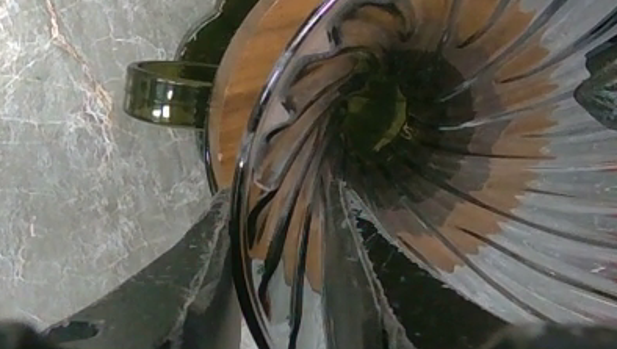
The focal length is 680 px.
Operator: Does point (19, 188) fall at a range of less than 40cm from the camera?
A) No
B) Yes
Robot: B
Operator: Is point (559, 213) more distant from the camera than 10cm?
A) No
B) Yes
Robot: B
Operator: How much further away from here is point (16, 108) than point (487, 268)?
A) 10.4cm
B) 15.2cm
C) 22.1cm
D) 7.2cm
Robot: D
